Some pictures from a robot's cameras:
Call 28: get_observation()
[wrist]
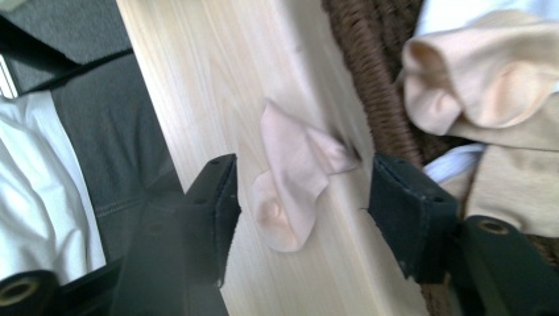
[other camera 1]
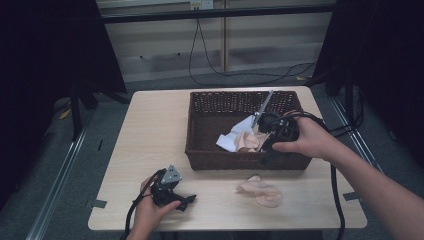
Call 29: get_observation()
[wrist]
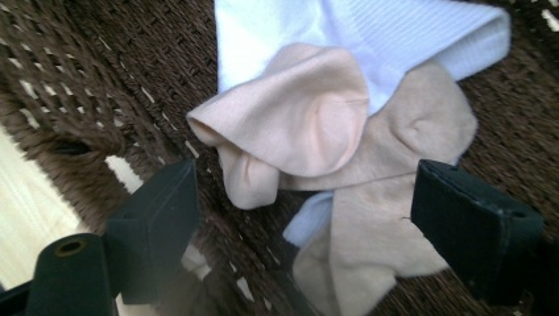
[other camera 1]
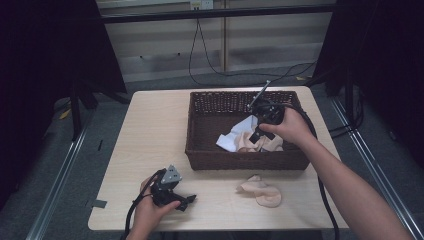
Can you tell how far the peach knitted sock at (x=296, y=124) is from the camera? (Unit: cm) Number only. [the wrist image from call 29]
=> 17.0
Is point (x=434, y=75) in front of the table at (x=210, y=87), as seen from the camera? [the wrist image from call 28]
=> Yep
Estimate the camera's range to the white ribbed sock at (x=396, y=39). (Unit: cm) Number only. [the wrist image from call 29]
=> 17.5
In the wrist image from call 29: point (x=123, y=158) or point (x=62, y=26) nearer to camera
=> point (x=123, y=158)
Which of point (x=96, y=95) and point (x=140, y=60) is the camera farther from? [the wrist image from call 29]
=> point (x=140, y=60)
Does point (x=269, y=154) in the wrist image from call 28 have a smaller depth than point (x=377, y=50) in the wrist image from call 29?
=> Nope
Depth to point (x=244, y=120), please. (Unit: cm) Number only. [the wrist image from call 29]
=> 15.1
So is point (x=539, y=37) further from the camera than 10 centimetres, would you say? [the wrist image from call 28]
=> Yep
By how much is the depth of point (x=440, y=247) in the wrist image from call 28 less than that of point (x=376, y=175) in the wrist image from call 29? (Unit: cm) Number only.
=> 10.8
